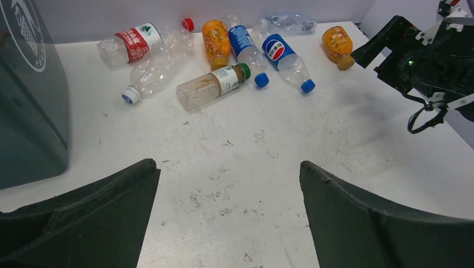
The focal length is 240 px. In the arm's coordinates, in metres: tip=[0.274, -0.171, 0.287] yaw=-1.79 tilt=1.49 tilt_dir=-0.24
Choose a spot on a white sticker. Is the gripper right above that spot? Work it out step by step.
White sticker: pixel (224, 73)
Spot straight below the gripper: (199, 246)
Offset right in the picture ≈ 0.019 m
Offset up in the picture ≈ 0.326 m
Picture right, in the arm's axes = (cos(yaw), sin(yaw)) = (cos(-1.79), sin(-1.79)) = (-0.217, -0.976)
Picture up, in the arm's axes = (-sin(yaw), cos(yaw)) = (0.976, -0.217)
Move = offset right · picture right + offset up · picture up = 0.019 · (-0.217, -0.976) + 0.326 · (0.976, -0.217) = (0.314, -0.089) m
Goal = tip + move = (0.274, -0.171) + (0.314, -0.089) = (0.588, -0.260) m
Distance to move = √(0.314² + (-0.089)²) = 0.326 m
Lined up (within 0.02 m)? 0.326 ≥ 0.02, so no
